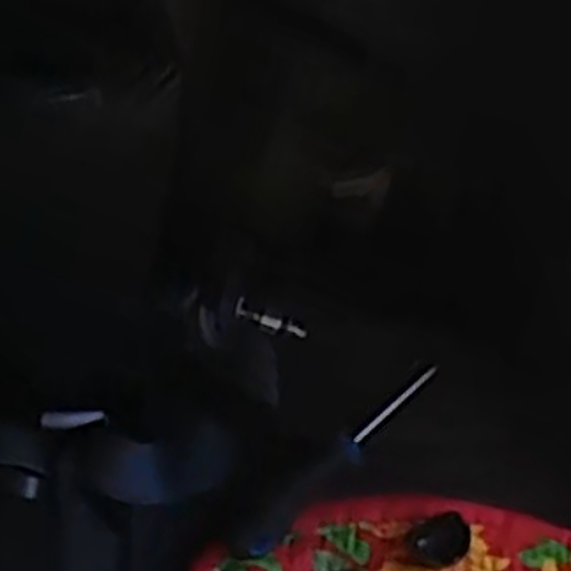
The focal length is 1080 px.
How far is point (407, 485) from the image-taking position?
2.444 ft

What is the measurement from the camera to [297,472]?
742 mm

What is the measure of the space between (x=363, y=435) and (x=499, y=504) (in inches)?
4.06

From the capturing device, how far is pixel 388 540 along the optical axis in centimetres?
72.7

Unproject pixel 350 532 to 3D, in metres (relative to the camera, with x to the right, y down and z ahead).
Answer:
(0.044, 0.169, 0.729)

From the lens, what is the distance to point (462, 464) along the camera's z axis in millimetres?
746

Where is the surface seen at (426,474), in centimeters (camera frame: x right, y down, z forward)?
(9.7, 13.1, 74.7)

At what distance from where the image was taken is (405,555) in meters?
0.72

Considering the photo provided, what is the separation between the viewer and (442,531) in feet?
2.35

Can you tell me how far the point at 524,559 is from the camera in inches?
28.54

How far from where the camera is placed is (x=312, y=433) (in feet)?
2.47

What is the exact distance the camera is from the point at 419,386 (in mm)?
764

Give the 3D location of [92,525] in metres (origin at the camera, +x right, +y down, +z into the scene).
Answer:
(-0.123, 0.154, 0.678)

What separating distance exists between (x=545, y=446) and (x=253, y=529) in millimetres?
205
